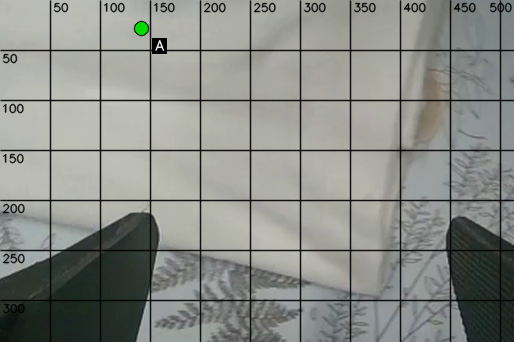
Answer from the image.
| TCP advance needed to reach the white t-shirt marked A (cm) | 12.7 |
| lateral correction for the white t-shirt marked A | left |
